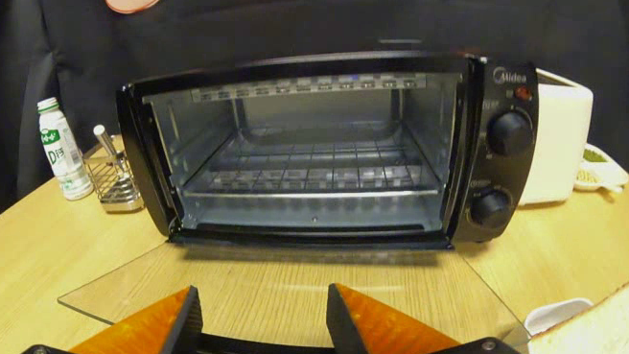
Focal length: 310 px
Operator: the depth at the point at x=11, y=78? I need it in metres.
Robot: 0.540 m
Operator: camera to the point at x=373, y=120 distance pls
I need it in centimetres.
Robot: 45.2 cm
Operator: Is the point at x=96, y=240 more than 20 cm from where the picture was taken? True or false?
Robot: True
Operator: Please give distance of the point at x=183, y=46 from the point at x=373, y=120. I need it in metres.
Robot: 0.494 m
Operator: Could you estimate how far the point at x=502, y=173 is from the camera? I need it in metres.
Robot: 0.207 m
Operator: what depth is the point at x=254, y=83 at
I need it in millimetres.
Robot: 200 mm
